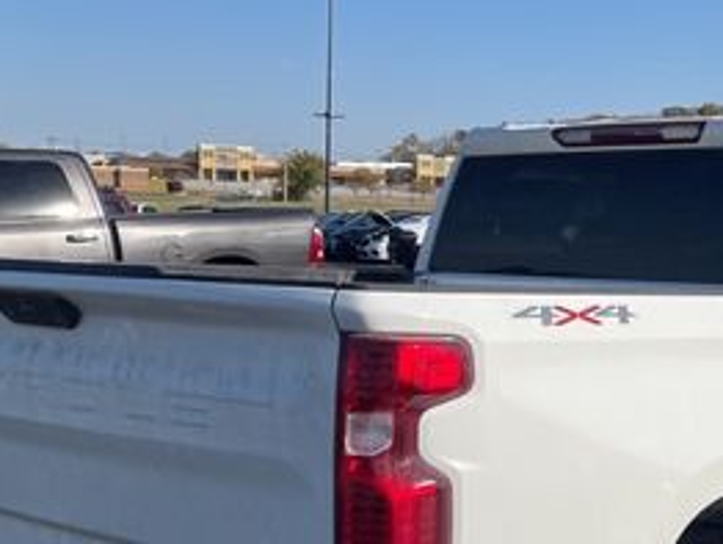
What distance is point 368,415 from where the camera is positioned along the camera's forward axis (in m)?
2.58

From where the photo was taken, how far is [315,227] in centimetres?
1213

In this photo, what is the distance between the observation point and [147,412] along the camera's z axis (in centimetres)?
297

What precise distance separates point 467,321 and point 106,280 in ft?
2.83

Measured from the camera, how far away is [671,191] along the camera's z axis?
4.50m

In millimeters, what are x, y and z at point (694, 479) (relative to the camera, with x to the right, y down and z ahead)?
(743, 461, 3044)

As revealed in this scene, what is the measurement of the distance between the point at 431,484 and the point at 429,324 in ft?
0.98

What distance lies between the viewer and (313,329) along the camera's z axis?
2.65 metres

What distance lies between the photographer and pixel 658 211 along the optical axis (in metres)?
4.52

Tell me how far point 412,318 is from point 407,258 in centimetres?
393

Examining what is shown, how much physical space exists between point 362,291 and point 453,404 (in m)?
0.27

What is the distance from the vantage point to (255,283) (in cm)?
285

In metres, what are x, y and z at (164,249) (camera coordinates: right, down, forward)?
(-1.51, -0.16, 11.33)

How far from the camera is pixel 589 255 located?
4.67 meters

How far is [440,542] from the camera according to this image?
2593mm

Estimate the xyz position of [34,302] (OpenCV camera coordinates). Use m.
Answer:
(-0.72, 0.07, 3.26)
